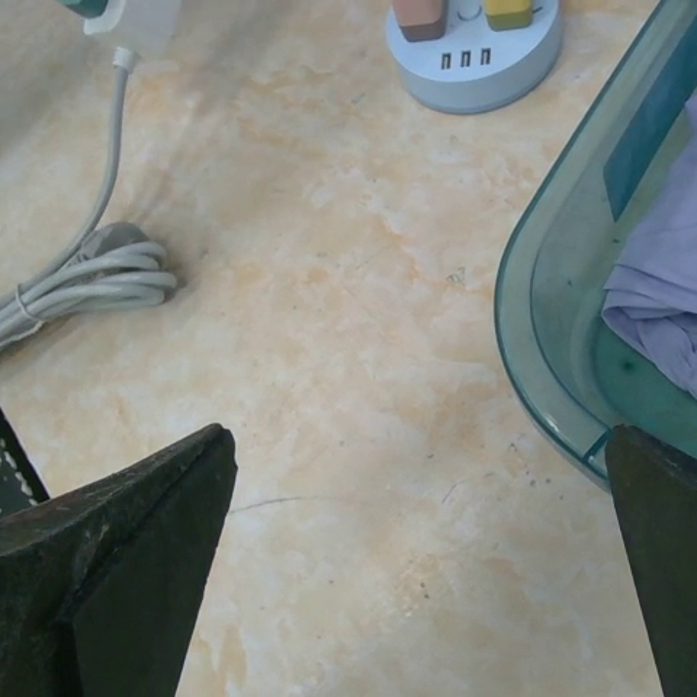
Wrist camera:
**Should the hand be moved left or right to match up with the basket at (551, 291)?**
Right, no doubt.

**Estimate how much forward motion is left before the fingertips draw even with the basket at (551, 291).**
Close to 11.8cm.

